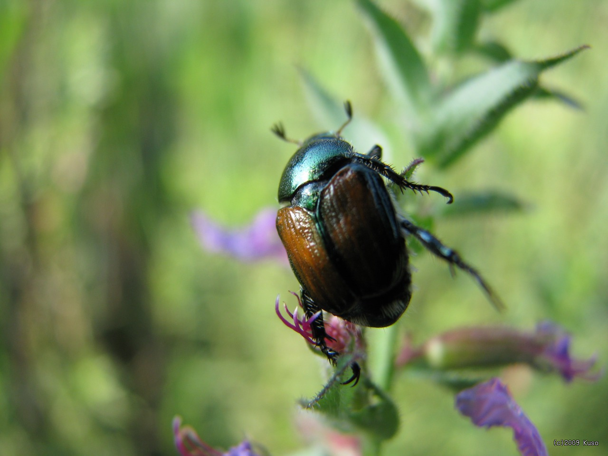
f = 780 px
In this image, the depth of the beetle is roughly 3.5cm.
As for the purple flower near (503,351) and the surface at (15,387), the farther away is the surface at (15,387).
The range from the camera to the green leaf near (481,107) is 3.8cm.
